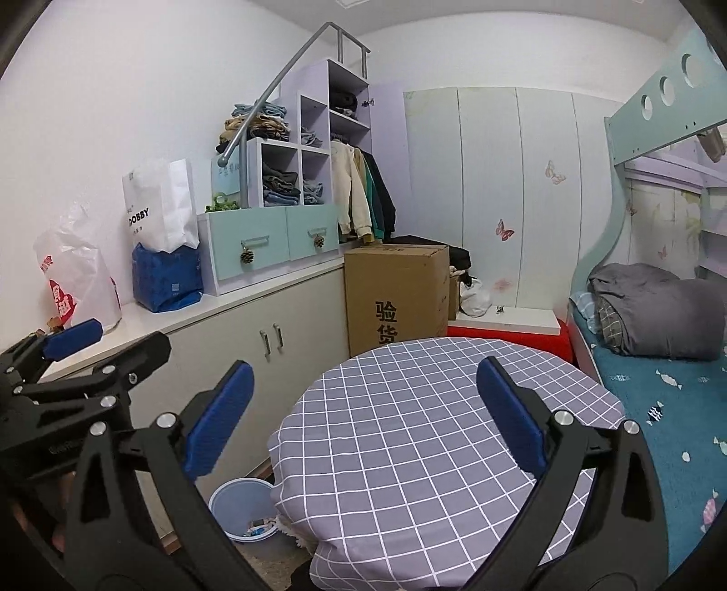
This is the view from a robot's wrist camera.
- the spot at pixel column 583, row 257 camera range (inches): 54
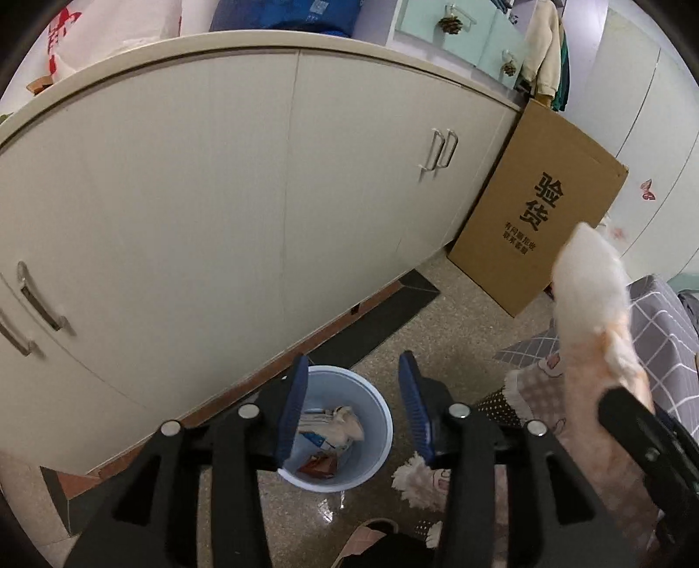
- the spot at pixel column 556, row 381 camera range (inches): 10
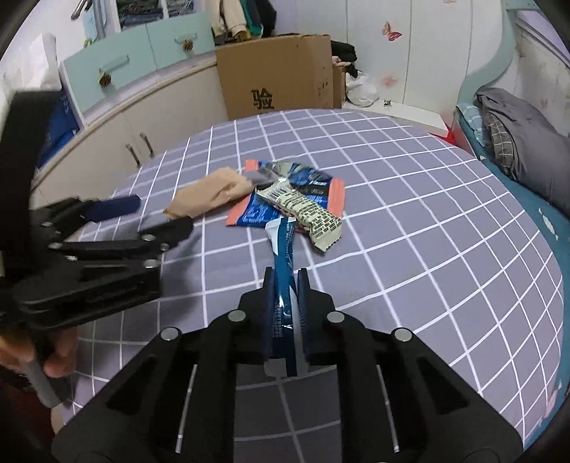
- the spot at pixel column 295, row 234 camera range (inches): 6
